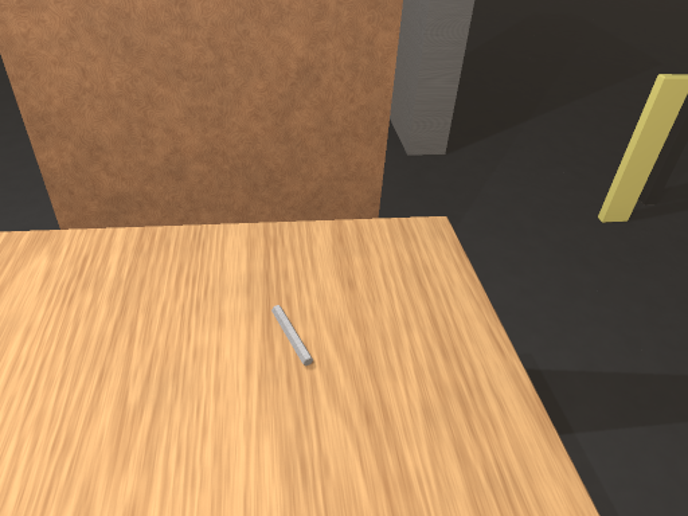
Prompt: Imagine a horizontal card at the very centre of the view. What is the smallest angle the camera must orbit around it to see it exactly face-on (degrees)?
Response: 51

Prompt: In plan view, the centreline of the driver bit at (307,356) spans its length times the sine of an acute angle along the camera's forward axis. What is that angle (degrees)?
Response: 62

